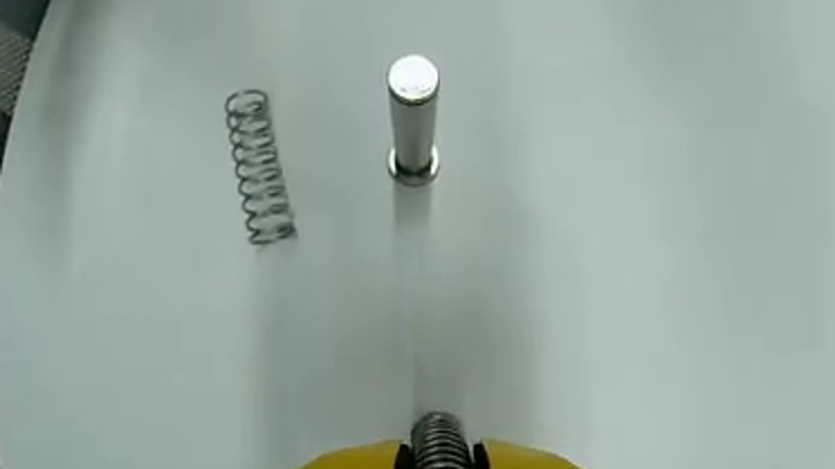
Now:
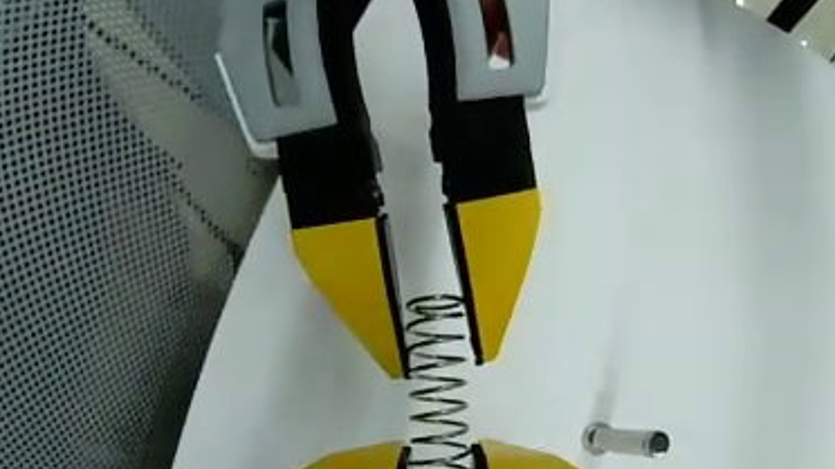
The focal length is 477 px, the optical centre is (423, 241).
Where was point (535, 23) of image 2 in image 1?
moved
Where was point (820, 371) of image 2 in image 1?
[767, 38]
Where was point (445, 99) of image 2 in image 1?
moved
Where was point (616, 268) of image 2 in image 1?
out of view
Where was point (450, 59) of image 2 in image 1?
moved
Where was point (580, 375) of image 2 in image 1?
[359, 83]
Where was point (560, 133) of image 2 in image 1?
out of view
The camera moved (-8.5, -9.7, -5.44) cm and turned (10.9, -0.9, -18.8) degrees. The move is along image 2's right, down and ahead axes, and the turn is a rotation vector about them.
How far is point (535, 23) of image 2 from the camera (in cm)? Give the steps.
In image 1: it moved, so can't triangulate
Depth: about 10.2 cm
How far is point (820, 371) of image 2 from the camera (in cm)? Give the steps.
In image 1: (767, 38)
Lens distortion: too large to triangulate
Depth: about 23.6 cm
